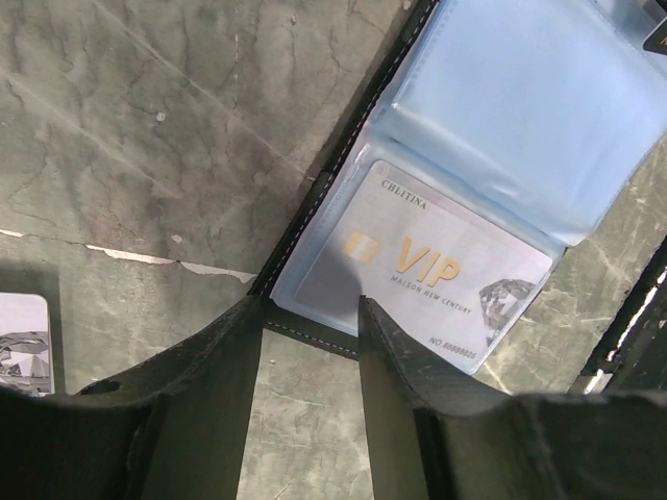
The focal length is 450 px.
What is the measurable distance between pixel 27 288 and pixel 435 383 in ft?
0.403

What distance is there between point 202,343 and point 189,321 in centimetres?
5.7

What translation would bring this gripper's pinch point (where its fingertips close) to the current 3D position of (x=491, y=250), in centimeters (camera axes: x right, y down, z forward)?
(6.4, -1.8, 1.1)

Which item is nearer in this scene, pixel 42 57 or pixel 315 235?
pixel 42 57

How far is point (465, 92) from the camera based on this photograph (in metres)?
0.132

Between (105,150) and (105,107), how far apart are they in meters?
0.011

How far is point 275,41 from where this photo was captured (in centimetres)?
12.2

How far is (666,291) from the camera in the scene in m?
0.207

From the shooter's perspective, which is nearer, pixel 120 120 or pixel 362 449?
pixel 120 120

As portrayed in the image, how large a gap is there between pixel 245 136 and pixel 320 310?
0.206 ft

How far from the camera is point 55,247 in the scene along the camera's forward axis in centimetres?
12.9

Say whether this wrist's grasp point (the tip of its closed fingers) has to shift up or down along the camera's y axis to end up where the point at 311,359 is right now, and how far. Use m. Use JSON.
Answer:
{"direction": "down", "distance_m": 0.024}

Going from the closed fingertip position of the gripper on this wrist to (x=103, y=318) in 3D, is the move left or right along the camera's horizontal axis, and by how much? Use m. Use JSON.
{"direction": "left", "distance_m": 0.066}

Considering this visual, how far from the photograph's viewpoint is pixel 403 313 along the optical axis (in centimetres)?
16.3

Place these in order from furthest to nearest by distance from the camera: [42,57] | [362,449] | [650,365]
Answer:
[650,365] → [362,449] → [42,57]

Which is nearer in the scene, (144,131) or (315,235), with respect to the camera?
(144,131)

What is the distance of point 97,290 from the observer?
5.44 inches

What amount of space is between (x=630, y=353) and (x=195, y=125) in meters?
0.224

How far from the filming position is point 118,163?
124 mm

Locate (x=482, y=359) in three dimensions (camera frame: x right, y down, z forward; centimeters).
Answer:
(6.0, 4.5, 18.3)

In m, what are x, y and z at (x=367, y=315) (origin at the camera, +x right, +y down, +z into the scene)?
(0.009, 0.018, 0.124)

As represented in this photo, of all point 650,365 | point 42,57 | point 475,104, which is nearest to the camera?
point 42,57

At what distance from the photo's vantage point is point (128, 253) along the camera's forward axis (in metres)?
0.136

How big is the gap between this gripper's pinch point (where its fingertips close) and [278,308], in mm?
12

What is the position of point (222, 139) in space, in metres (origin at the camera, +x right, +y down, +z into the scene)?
(-0.032, -0.032, 0.129)

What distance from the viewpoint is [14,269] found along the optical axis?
5.08 inches
